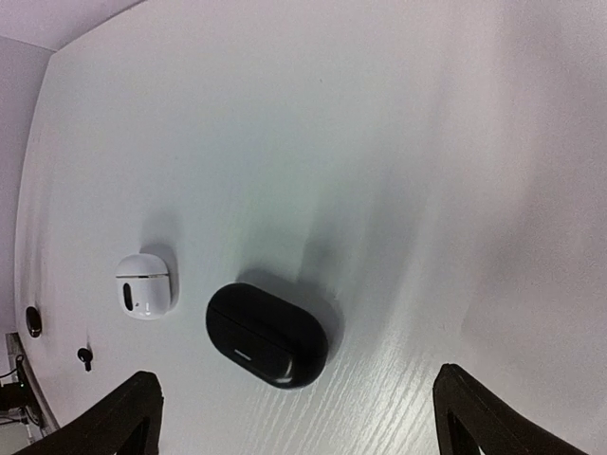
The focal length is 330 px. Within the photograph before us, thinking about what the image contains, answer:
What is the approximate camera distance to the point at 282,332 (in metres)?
0.132

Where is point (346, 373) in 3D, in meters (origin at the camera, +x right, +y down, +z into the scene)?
(0.023, 0.066, 0.138)

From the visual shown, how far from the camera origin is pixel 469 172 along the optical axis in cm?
11.3

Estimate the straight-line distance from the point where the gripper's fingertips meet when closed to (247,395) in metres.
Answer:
0.092

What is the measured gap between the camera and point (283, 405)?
0.509ft

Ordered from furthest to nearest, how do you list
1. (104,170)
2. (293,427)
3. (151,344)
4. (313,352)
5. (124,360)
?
(104,170) > (124,360) > (151,344) > (293,427) > (313,352)

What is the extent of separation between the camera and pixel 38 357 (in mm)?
478

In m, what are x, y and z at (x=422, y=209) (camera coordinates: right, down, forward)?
(0.050, -0.007, 0.123)

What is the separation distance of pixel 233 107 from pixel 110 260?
182 millimetres

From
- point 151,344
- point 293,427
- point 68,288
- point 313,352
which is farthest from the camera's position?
point 68,288

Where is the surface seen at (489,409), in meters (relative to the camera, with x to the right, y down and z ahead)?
(0.048, 0.045, 0.062)

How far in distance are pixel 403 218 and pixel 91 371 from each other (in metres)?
0.367

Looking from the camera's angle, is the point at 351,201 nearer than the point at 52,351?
Yes

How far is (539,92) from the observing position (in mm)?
96

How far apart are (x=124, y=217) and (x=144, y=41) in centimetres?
17.0

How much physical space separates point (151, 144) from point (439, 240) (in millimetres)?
211

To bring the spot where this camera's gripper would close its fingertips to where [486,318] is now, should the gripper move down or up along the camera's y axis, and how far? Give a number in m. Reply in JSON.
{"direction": "up", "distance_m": 0.018}

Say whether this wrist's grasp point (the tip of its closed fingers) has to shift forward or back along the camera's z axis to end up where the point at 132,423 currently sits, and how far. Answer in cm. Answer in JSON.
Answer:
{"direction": "back", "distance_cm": 1.9}

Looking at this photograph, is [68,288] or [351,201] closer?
[351,201]

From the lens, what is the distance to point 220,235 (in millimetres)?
181

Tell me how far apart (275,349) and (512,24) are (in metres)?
0.175

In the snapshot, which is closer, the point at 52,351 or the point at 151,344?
the point at 151,344

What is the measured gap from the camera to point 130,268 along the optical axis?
0.199 m

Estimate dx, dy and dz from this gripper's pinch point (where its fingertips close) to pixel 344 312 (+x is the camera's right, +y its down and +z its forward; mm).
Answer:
(22, -15, 46)

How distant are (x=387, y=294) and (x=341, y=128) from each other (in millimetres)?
76

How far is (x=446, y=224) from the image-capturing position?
0.118m

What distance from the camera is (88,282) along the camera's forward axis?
0.291 meters
